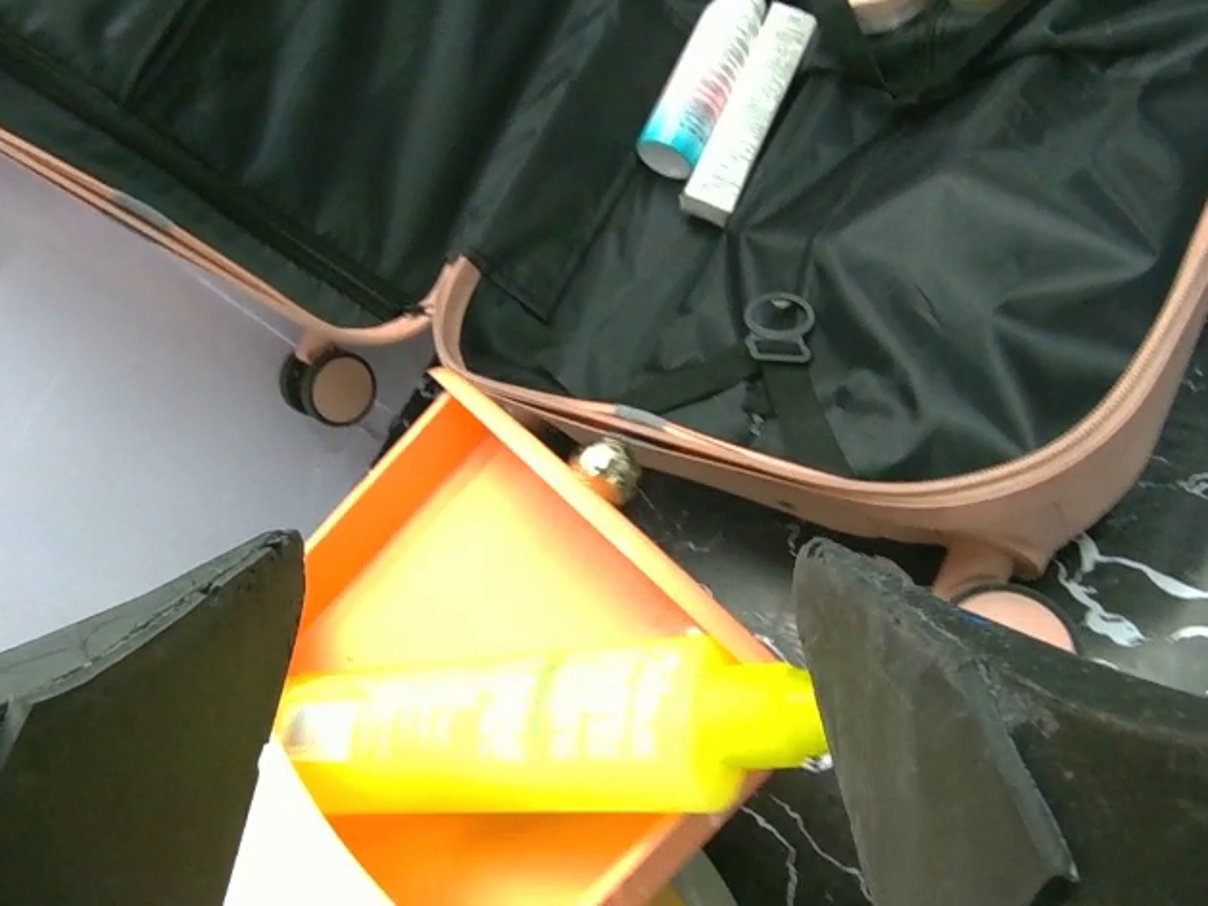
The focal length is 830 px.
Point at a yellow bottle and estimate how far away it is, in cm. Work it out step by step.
Pixel: (627, 728)
Edges: (542, 656), (559, 811)
Size in pixels = sqrt((559 - 542)**2 + (811 - 656)**2) = 156 px
Physical size ~ 3.9 cm
Depth = focal length * physical size / size in pixels = 830 * 3.9 / 156 = 20.8 cm
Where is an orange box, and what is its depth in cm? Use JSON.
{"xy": [475, 559], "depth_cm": 31.7}
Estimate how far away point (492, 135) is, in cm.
58.0
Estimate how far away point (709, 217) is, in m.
0.564
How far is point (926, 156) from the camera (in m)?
0.472
